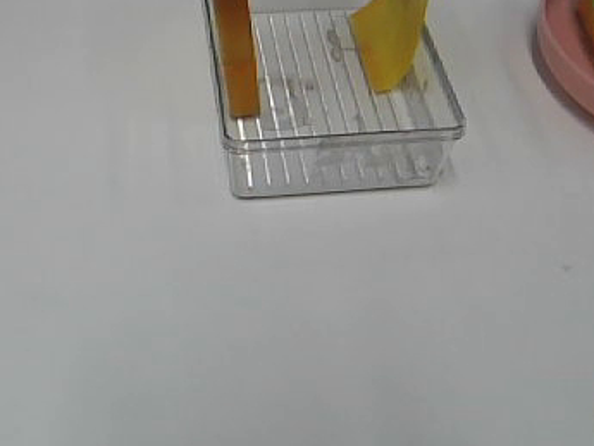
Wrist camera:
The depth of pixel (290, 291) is 43 cm.
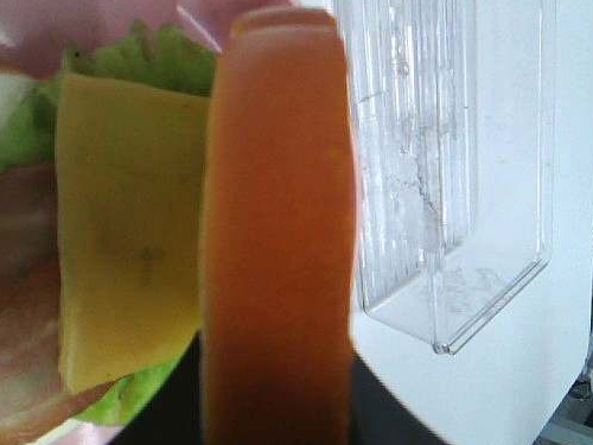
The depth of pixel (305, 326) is 7 cm.
